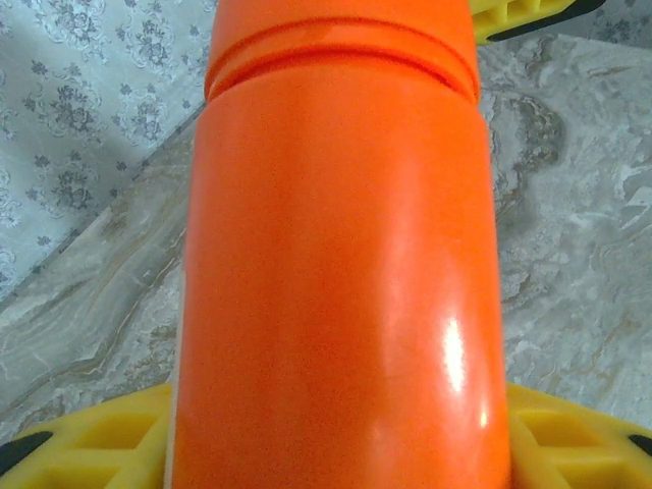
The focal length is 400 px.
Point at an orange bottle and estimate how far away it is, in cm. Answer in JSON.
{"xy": [340, 366], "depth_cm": 5.1}
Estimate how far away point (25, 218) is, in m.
0.398
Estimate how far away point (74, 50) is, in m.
0.379
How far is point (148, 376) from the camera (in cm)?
34.5
